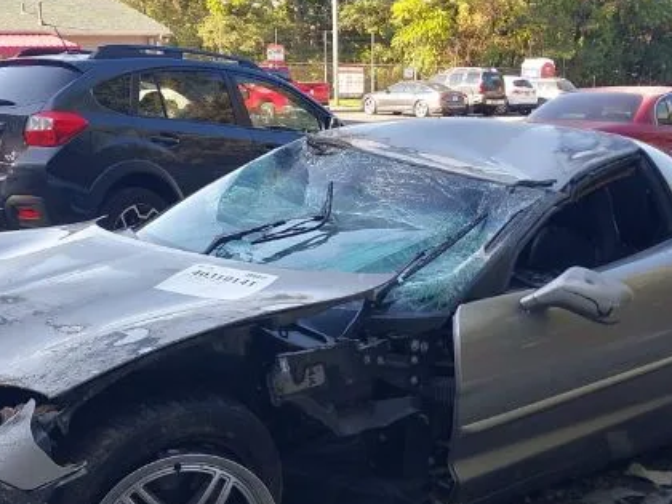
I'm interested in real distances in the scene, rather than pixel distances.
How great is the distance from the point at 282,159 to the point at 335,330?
1.34 metres

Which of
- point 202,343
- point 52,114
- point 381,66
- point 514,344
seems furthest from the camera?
point 381,66

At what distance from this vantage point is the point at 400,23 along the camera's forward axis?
154 feet

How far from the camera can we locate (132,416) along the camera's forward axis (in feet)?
9.02

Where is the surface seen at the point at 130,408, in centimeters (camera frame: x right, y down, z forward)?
(-56, 43, 279)

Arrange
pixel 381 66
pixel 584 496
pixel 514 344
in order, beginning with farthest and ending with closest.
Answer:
pixel 381 66
pixel 584 496
pixel 514 344

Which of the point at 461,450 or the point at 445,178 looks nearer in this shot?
the point at 461,450

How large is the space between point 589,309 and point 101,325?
1540 mm

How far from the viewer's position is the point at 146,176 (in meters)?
7.99

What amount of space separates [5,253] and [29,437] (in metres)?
1.45

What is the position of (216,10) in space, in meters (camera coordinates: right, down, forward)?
(-5.69, -11.40, 50.38)

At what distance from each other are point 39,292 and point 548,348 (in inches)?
65.6

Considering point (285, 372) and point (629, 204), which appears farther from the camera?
point (629, 204)

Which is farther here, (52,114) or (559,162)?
(52,114)

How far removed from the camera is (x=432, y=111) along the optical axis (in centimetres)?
3357

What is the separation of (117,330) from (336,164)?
1648mm

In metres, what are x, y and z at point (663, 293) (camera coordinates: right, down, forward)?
(1.20, 0.16, 3.91)

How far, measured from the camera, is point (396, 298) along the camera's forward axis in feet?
11.1

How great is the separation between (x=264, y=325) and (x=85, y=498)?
0.71m

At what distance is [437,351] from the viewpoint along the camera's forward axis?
329 cm

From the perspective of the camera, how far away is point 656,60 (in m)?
47.2

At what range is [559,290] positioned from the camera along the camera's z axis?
11.1 feet

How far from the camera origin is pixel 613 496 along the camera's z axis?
157 inches
